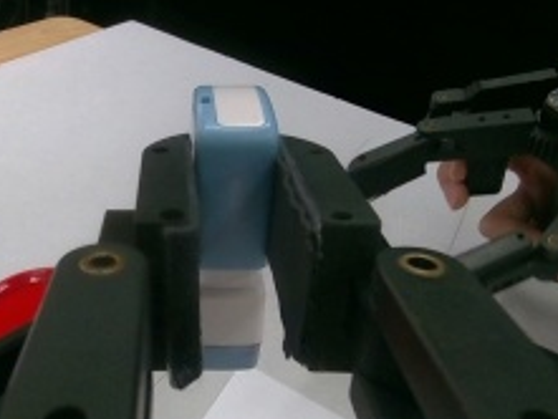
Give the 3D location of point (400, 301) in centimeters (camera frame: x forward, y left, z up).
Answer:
(6.9, -1.4, -1.1)

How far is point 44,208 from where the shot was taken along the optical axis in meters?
0.31

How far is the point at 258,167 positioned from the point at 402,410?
4.8 centimetres

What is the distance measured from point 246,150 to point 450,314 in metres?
0.05

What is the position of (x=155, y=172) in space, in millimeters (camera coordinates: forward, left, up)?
(94, 22, 6)

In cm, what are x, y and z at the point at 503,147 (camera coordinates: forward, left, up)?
(27.1, -10.1, 2.8)

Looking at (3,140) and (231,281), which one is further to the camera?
(3,140)

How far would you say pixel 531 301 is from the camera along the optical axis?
0.36 m

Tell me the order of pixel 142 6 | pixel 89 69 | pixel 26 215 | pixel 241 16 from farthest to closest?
1. pixel 142 6
2. pixel 241 16
3. pixel 89 69
4. pixel 26 215

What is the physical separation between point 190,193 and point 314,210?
0.064ft

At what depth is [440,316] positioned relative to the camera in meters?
0.07

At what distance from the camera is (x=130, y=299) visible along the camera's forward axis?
0.212ft

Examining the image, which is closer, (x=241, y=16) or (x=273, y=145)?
(x=273, y=145)

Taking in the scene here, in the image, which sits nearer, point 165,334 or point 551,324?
point 165,334

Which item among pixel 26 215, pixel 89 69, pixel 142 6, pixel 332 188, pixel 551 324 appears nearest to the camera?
pixel 332 188

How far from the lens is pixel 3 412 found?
1.82 inches

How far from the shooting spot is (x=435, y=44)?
1016 millimetres

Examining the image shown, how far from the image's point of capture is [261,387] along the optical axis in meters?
0.25

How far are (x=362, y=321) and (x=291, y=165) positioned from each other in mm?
32

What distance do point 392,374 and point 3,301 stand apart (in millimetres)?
209

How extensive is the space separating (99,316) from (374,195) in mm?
223

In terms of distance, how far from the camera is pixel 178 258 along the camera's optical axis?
77 mm

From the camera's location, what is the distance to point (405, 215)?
15.90 inches
